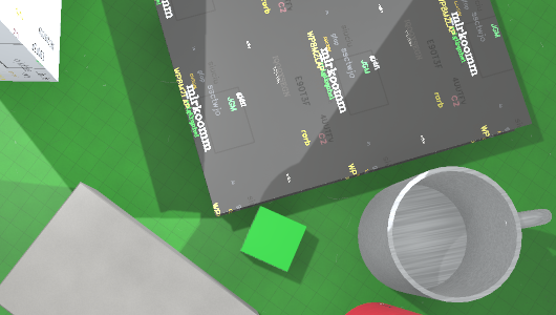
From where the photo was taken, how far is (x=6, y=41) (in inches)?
15.56

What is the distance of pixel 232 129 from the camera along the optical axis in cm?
46.7

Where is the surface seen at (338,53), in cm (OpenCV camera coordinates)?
(4.4, -7.6, 48.2)

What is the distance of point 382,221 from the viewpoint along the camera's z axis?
42.4 cm

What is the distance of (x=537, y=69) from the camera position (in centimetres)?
52.5

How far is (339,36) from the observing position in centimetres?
48.4

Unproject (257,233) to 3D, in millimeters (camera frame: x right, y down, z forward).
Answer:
(-15, 54, 464)

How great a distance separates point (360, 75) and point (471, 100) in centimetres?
8.3

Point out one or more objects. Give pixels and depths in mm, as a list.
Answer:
- book (340, 66): 481 mm
- block (273, 238): 464 mm
- box (127, 308): 412 mm

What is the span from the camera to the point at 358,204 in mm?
497

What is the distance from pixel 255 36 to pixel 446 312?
9.77 inches

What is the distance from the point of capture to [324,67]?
0.480 metres

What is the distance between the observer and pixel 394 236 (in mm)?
492

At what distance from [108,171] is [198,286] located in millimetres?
124
